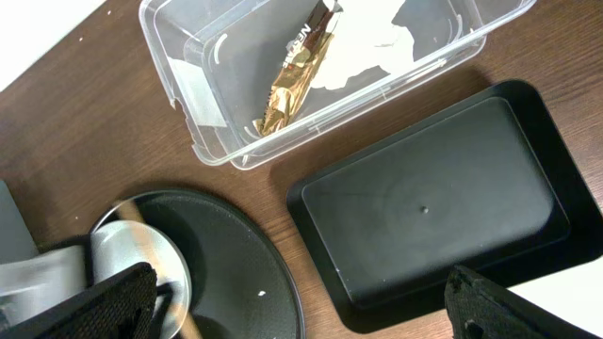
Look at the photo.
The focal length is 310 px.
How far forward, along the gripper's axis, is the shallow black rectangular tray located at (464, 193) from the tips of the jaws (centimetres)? 22
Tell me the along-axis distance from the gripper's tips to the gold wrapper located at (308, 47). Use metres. 0.25
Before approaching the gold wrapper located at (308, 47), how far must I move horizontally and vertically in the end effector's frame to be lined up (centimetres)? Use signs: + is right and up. [+1, +5]
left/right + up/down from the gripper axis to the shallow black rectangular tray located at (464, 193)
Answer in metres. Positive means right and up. [+0.18, -0.09]
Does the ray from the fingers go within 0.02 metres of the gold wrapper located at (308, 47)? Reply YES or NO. NO
